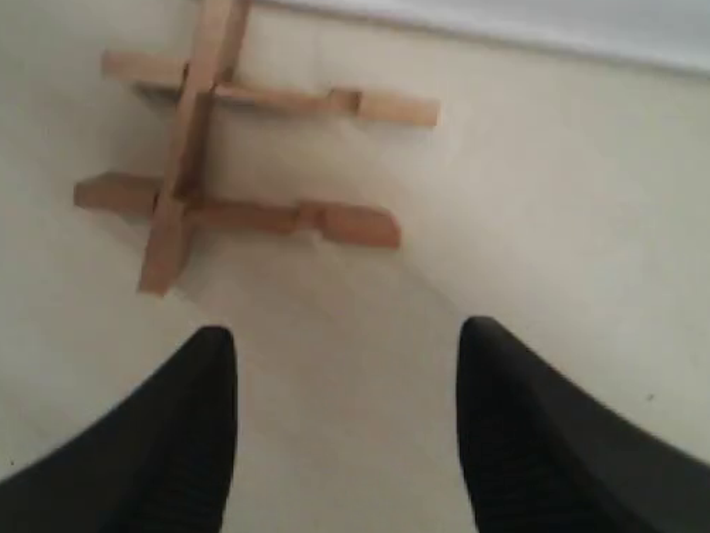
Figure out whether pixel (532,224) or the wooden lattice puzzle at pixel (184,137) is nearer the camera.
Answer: The wooden lattice puzzle at pixel (184,137)
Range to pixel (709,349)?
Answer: 20.1 centimetres
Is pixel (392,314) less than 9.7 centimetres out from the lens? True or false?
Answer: False
